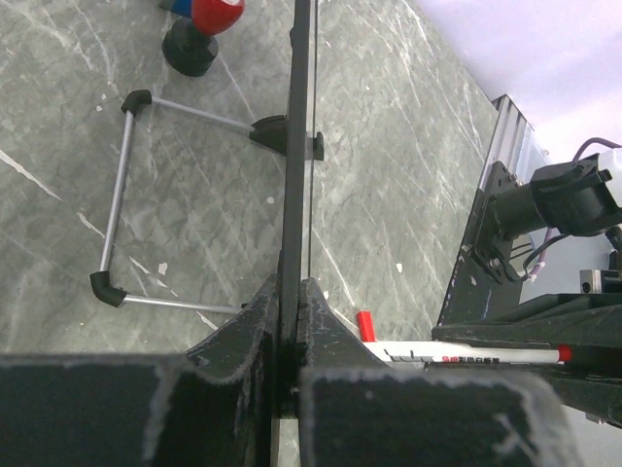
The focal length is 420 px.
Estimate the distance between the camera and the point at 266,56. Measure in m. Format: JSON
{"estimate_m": 0.404}
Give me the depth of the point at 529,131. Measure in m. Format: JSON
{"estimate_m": 0.759}
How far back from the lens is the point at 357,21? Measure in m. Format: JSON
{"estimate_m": 0.519}
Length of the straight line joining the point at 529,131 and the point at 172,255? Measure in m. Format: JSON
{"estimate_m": 0.709}
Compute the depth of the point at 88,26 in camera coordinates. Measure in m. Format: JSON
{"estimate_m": 0.302}
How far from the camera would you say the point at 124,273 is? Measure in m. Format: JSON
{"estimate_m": 0.269}
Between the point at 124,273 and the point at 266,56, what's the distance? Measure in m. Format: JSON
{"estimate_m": 0.250}
